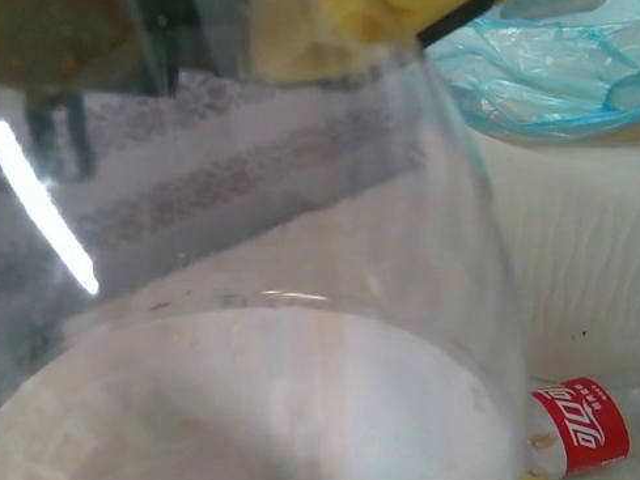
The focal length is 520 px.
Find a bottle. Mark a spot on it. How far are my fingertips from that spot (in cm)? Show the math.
Where the fingertips would meet: at (259, 469), depth ~ 9.3 cm
Bottle: at (585, 425), depth ~ 35.1 cm
Ahead = object depth - fingertip depth = 35.1 - 9.3 = 25.8 cm
Right of the fingertips ~ 22.7 cm
Down from the fingertips ~ 6.9 cm
Straight-line distance = sqrt(ahead**2 + right**2 + down**2) = sqrt(25.8**2 + 22.7**2 + 6.9**2) = 35.1 cm
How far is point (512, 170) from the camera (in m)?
0.344
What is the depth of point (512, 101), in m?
0.312
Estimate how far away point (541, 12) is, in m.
0.466
